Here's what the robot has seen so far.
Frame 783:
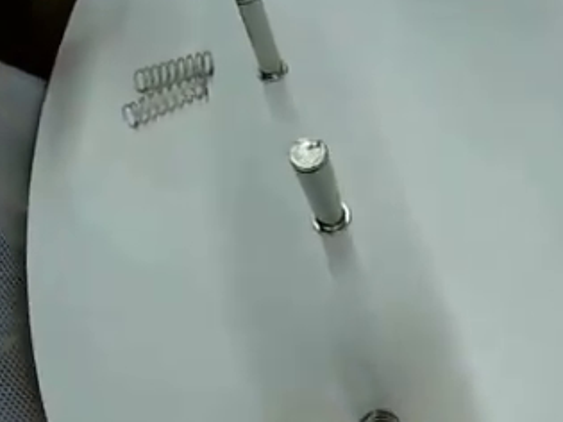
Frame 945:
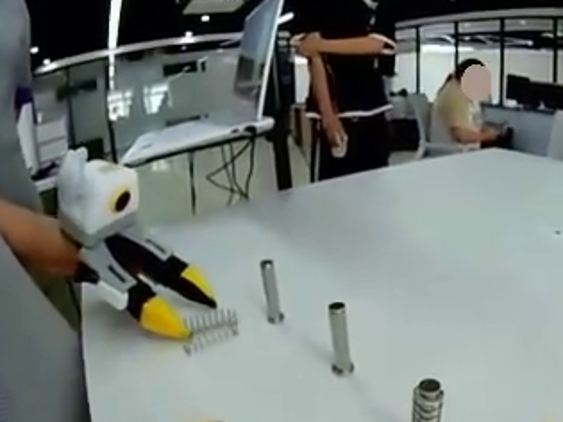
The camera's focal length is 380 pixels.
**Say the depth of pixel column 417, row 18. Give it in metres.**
about 5.206 meters

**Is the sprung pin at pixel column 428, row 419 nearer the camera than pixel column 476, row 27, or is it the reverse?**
the sprung pin at pixel column 428, row 419

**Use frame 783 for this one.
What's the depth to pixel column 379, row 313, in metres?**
about 0.144 meters

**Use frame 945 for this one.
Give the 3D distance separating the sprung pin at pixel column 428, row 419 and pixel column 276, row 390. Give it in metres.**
about 0.122 meters

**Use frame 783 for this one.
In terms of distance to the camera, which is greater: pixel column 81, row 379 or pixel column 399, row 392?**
pixel column 81, row 379

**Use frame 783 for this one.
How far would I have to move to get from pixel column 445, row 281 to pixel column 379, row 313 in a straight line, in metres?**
about 0.030 meters

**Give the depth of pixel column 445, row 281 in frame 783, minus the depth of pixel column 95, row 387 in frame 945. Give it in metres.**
-0.134 meters

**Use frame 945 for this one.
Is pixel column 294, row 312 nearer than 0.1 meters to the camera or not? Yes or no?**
no

